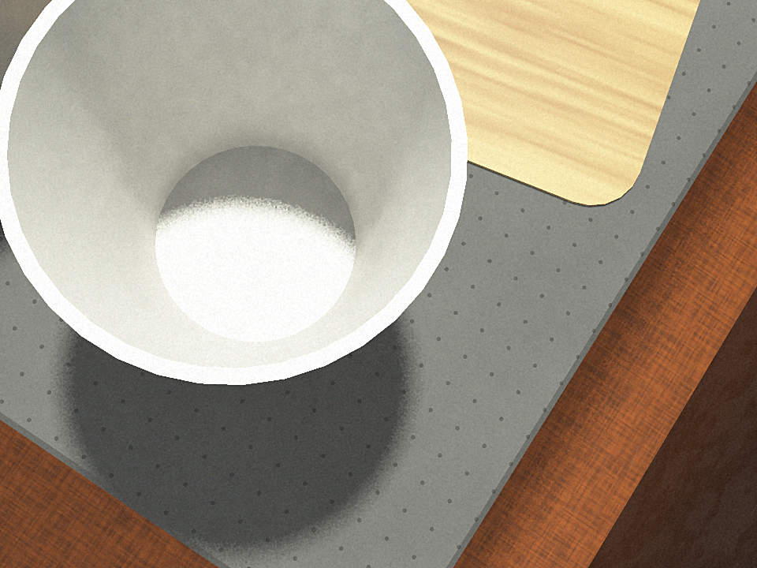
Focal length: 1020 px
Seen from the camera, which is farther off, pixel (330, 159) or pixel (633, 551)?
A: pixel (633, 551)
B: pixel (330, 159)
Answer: A
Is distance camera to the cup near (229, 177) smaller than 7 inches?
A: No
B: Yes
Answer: A
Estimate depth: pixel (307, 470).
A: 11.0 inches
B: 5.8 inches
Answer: A
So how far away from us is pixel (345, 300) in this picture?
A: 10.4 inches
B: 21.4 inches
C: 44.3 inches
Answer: A
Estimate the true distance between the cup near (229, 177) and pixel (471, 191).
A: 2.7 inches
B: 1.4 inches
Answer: A
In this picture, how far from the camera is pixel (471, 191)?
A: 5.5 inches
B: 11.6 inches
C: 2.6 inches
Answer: B
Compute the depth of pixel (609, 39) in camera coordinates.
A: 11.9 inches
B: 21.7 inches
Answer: A
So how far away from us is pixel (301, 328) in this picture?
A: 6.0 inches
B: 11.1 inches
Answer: B
